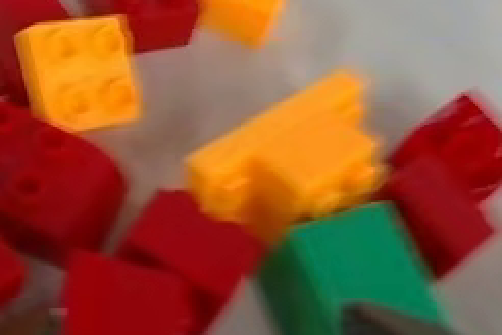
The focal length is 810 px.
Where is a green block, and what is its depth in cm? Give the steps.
Pixel: (354, 256)
Opposite edges: (280, 329), (420, 263)
Apparent size = sqrt((420 - 280)^2 + (329 - 263)^2) = 155 px
True size: about 4.0 cm
Depth = focal length * true size / apparent size = 810 * 4.0 / 155 = 20.9 cm
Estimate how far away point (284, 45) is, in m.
0.264
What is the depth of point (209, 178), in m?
0.206
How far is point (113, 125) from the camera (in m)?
0.238
